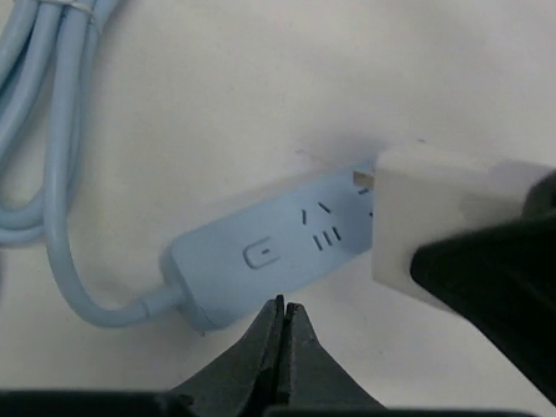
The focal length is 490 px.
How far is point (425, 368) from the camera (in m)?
0.34
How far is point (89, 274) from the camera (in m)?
0.20
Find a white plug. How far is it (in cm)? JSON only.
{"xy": [435, 194], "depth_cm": 16.3}
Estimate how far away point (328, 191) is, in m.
0.25
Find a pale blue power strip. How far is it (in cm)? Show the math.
Location: (263, 251)
Opposite edges: (261, 202), (297, 288)
Span in pixels = √((297 − 261)² + (288 − 202)²) = 93 px
True span ≈ 4.3 cm
Depth = focal length × true span / span in pixels = 490 × 4.3 / 93 = 22.7 cm
